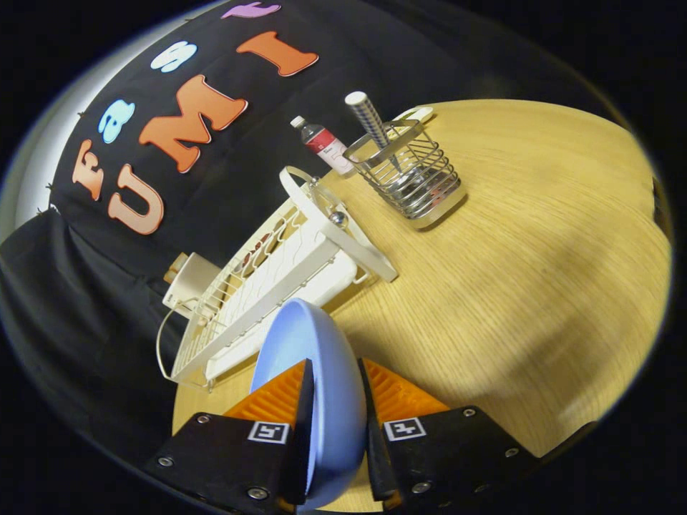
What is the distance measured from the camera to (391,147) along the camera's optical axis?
0.557 ft

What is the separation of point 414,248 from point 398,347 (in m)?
0.115

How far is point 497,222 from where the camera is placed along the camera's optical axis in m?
0.173

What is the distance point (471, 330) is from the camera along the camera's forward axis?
0.428 feet

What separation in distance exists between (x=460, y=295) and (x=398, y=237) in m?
0.120

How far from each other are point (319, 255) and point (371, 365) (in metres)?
0.098

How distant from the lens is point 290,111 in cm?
56.3

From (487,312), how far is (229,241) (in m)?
0.871

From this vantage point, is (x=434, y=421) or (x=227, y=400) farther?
(x=227, y=400)

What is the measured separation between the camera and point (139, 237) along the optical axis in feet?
2.337

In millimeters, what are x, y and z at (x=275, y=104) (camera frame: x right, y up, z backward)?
(-193, 534, -536)

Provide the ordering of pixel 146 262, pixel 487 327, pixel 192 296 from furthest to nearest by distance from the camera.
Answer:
pixel 146 262
pixel 192 296
pixel 487 327

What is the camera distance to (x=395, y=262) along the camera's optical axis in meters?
0.234

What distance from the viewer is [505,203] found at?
0.582 ft

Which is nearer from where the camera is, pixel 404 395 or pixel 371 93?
pixel 404 395

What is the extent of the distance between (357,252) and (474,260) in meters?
0.096

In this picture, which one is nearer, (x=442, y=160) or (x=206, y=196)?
(x=442, y=160)

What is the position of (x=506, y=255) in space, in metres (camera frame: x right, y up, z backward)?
(0.124, 0.003, -0.147)

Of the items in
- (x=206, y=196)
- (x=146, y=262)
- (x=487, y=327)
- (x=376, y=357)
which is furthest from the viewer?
(x=146, y=262)

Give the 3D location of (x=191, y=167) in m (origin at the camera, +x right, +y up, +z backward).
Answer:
(-0.499, 0.354, -0.609)

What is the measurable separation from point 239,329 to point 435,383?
196mm

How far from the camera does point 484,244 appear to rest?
0.558ft

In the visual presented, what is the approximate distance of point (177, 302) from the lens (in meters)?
0.504
